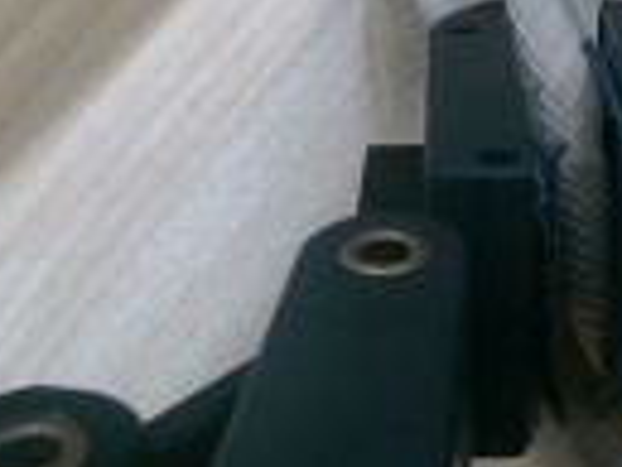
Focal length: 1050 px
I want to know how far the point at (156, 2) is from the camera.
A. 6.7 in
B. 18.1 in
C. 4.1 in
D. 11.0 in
A
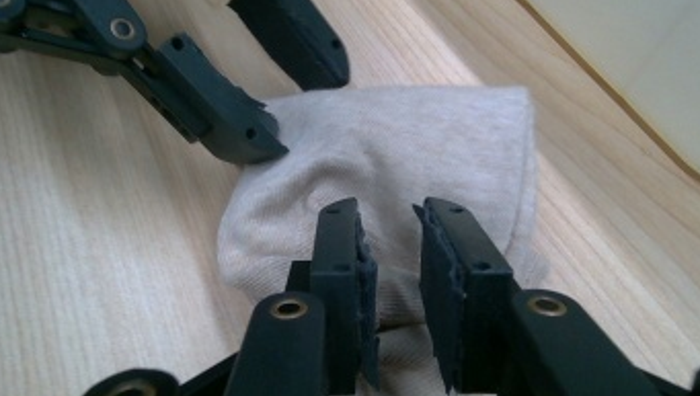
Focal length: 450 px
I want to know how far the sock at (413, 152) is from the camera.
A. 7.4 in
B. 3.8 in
B
